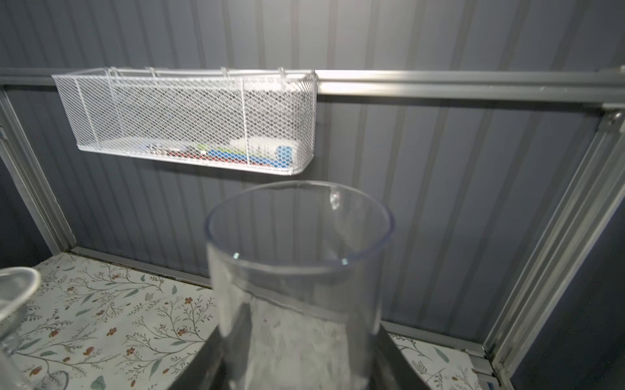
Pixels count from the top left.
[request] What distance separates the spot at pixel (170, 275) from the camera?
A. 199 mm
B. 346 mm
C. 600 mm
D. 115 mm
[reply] C. 600 mm
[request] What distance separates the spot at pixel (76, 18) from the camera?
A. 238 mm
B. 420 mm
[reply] B. 420 mm
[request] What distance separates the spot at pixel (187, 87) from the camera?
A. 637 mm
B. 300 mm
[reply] B. 300 mm
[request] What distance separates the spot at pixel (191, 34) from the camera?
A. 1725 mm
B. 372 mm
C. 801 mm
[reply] B. 372 mm
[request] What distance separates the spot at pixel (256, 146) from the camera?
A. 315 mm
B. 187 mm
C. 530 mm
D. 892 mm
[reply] A. 315 mm
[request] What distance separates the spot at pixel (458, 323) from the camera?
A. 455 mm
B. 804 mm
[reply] A. 455 mm
